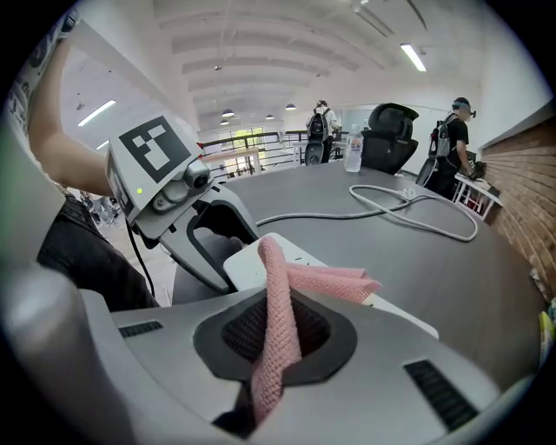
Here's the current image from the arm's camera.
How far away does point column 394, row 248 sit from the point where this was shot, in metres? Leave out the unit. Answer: 0.169
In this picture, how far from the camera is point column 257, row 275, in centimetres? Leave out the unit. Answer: 13.0
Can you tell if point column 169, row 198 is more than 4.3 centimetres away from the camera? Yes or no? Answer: yes
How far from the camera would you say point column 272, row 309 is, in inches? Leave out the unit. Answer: 3.0
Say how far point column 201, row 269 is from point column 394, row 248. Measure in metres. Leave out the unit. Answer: 0.271
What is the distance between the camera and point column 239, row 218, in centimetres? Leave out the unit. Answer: 17.7
